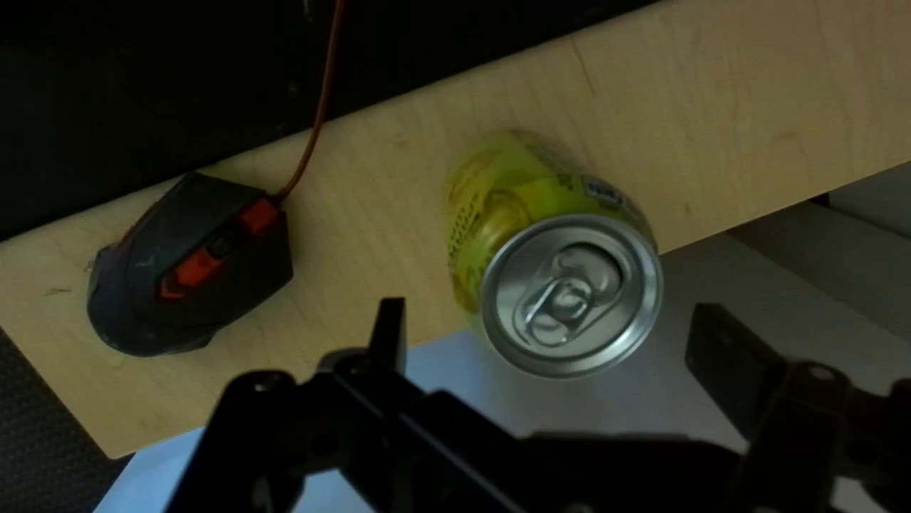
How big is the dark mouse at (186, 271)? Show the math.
Actual span ~ 10.4 cm
Edge pixels: (106, 342), (270, 199)
Span in pixels = sqrt((270 - 106)**2 + (342 - 199)**2) = 218 px
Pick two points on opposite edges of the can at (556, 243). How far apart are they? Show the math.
Actual span ~ 5.7 cm
Edge pixels: (478, 335), (608, 184)
Span in pixels = sqrt((608 - 478)**2 + (335 - 184)**2) = 199 px
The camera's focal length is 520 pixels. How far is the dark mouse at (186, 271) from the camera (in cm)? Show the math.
Depth = focal length * actual span / span in pixels = 520 * 10.4 / 218 = 24.8 cm
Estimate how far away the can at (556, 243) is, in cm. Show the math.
Depth = focal length * actual span / span in pixels = 520 * 5.7 / 199 = 14.9 cm
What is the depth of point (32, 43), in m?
0.222
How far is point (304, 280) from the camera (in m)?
0.270
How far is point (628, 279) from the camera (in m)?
0.144
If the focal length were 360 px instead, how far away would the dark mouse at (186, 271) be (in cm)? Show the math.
Depth = focal length * actual span / span in pixels = 360 * 10.4 / 218 = 17.2 cm
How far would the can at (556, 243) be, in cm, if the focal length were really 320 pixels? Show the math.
Depth = focal length * actual span / span in pixels = 320 * 5.7 / 199 = 9.2 cm
